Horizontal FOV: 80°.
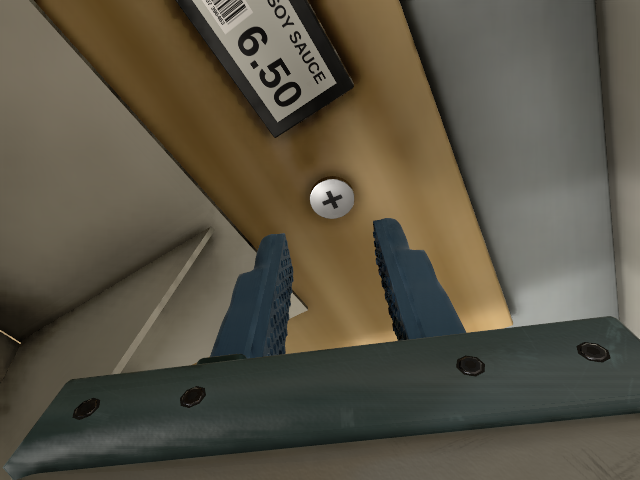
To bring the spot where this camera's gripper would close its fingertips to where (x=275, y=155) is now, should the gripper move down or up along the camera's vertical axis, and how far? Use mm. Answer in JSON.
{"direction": "up", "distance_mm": 47}

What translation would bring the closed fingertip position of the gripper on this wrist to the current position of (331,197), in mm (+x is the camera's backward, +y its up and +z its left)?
(-45, 26, -1)

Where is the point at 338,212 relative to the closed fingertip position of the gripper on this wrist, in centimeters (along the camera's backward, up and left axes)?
(-5.0, 1.8, -0.5)

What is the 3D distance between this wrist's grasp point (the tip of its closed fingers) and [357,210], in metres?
0.061

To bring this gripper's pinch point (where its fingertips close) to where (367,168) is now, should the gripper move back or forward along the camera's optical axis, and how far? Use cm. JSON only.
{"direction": "forward", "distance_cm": 4.1}

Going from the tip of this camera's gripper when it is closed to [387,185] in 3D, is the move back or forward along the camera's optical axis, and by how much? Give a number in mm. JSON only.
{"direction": "forward", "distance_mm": 47}

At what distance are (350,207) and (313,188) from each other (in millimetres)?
23

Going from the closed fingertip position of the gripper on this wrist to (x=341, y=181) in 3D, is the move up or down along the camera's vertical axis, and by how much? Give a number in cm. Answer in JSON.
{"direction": "up", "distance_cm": 3.4}

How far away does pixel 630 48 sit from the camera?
0.551 ft

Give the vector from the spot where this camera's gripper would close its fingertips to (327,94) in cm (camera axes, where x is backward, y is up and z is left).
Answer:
(-0.8, 6.8, 0.2)

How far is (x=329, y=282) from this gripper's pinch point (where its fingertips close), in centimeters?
8.9

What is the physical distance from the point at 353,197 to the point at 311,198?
0.90 inches

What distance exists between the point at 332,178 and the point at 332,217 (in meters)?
0.023

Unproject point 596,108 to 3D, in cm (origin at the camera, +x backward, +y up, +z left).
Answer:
(-20.0, 6.8, -14.4)

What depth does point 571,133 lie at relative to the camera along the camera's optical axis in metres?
0.207

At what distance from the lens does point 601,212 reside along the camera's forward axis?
23.5 centimetres

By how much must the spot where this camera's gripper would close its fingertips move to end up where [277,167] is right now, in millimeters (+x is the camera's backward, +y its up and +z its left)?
(-40, 41, 28)

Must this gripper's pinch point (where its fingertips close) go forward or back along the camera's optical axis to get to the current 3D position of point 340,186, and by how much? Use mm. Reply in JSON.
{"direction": "forward", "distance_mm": 41}

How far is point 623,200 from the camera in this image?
222 millimetres

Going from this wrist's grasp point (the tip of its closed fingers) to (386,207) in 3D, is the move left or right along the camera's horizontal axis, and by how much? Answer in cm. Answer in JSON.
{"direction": "right", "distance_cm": 3.3}
